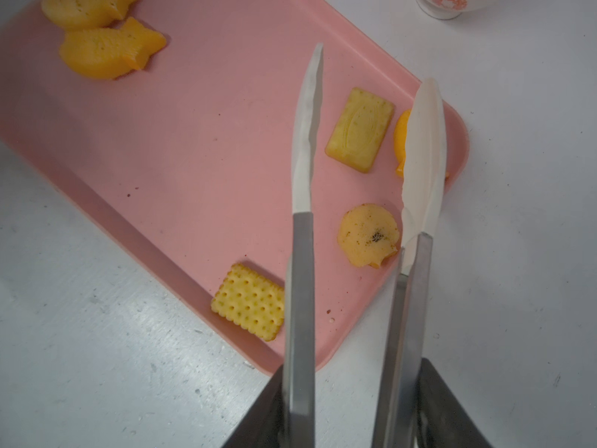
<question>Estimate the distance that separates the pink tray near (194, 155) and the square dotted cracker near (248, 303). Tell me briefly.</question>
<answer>Around 11.0 cm.</answer>
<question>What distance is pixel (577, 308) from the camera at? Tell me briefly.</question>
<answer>Somewhere near 16.5 cm.</answer>
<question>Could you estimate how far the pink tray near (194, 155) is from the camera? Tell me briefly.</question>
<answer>Estimated at 20.0 cm.</answer>
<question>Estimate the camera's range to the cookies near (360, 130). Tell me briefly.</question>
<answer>About 18.7 cm.</answer>
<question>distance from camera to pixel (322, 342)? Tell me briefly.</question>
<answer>The camera is 16.8 cm from pixel (322, 342).</answer>
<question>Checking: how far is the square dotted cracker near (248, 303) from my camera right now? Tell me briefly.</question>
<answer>16.8 cm.</answer>
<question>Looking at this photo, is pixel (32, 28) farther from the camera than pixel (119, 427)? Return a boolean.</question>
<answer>True</answer>
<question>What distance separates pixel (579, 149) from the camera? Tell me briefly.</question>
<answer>Approximately 19.1 cm.</answer>
